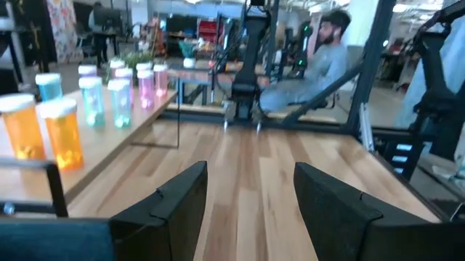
How far must the arm move sideways so the gripper is aligned with the white cap? Use inches. A rough figure will do. Answer: 6 in left
Would the hand remain short of the white cap following a 5 in forward move along its axis? Return a boolean. Answer: false
